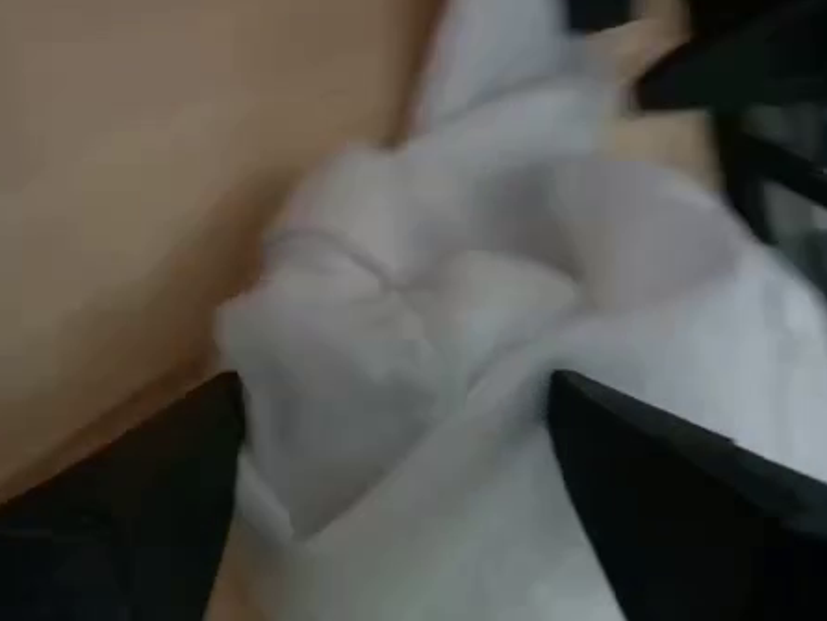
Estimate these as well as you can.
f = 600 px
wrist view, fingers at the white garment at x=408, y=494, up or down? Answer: Down
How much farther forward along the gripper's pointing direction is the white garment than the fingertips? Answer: Around 6 mm
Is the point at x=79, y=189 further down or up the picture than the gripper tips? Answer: Up
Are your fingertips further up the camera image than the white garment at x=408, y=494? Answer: Yes
